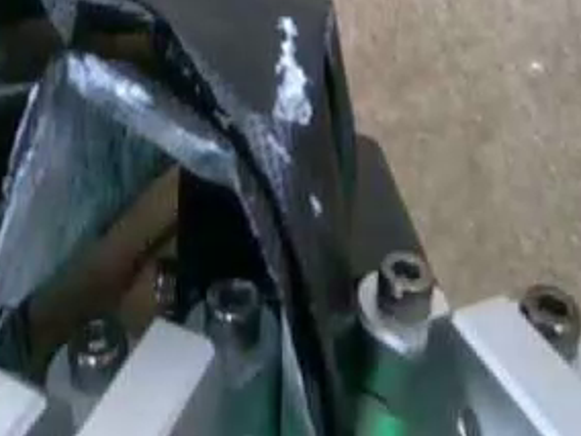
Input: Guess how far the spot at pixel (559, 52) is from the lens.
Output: Estimated at 298 mm.
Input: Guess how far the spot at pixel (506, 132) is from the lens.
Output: Estimated at 305 mm.
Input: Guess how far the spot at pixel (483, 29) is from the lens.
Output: Estimated at 323 mm.
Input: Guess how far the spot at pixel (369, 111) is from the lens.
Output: Estimated at 354 mm.
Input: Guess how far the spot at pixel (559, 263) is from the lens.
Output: Estimated at 277 mm.
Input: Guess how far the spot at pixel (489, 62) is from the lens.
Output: Estimated at 317 mm.
